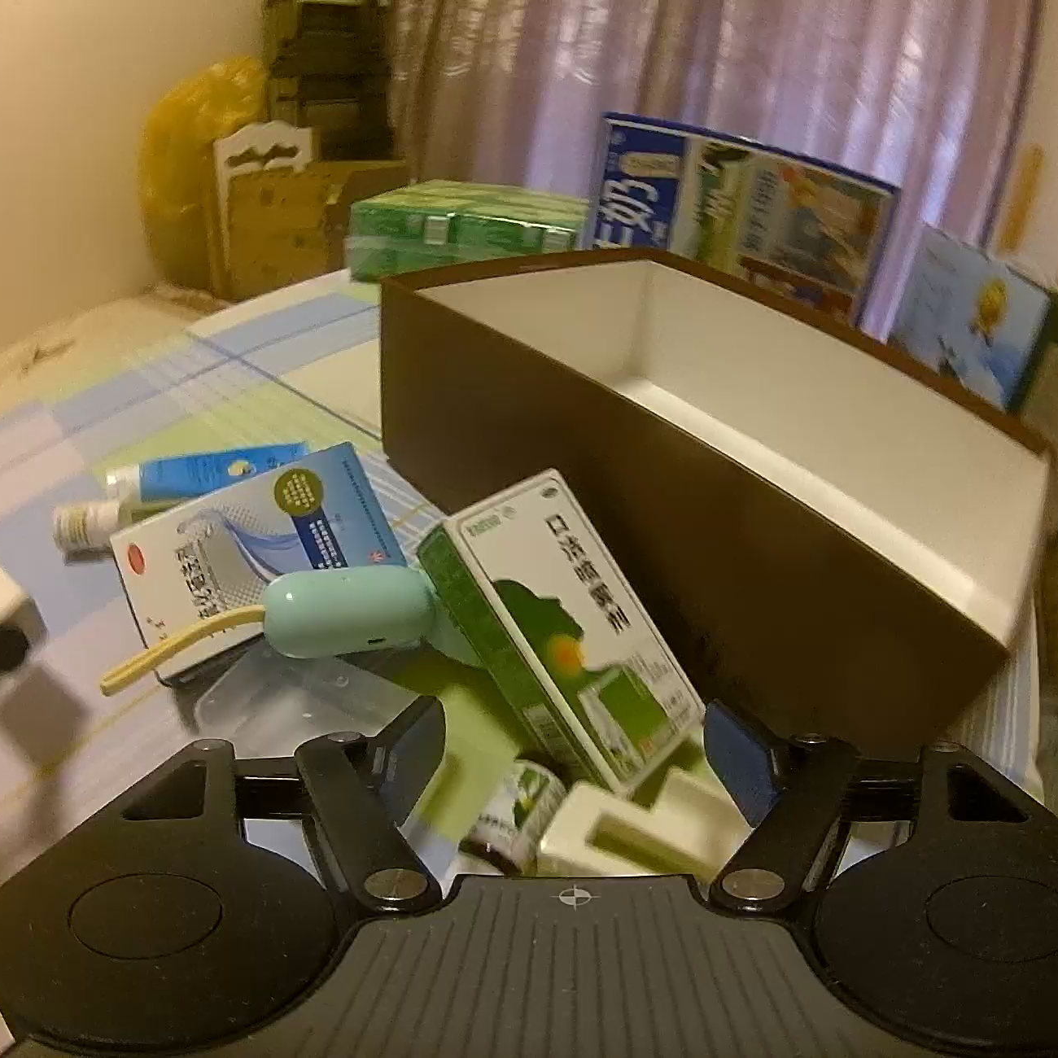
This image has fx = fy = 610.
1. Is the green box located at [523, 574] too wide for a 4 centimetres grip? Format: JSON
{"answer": true}
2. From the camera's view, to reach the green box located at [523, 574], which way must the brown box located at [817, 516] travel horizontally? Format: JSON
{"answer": "left"}
